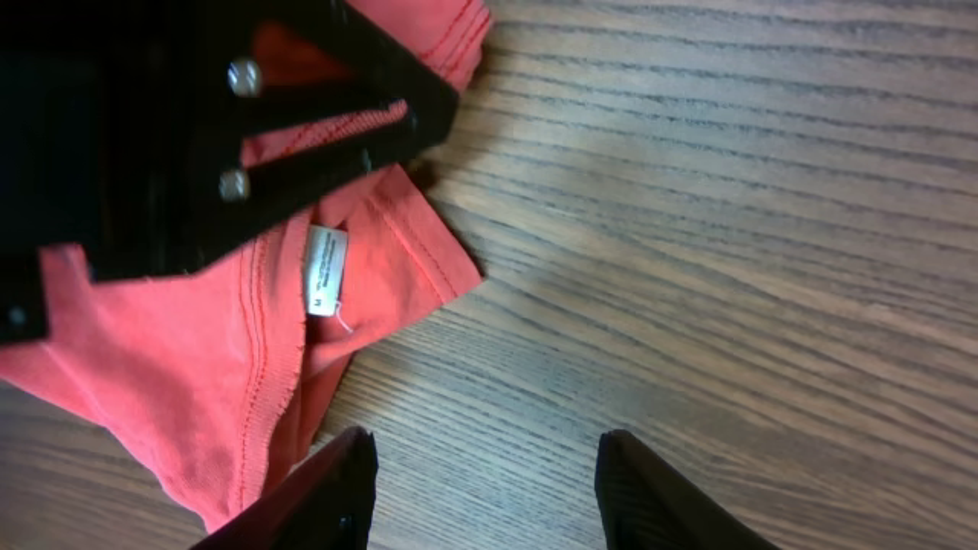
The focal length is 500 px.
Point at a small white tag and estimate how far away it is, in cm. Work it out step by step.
Location: (327, 239)
Endpoints: (315, 313), (329, 230)
Size in the image = √((329 − 315)² + (313 − 230)²) = 84 px
True size ≈ 3.3 cm
Distance = focal length × true size / size in the image = 500 × 3.3 / 84 = 19.6 cm
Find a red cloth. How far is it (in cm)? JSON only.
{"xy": [178, 359], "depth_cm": 20.1}
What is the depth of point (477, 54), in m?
0.17
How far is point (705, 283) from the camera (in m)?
0.18
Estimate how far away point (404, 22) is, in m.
0.17
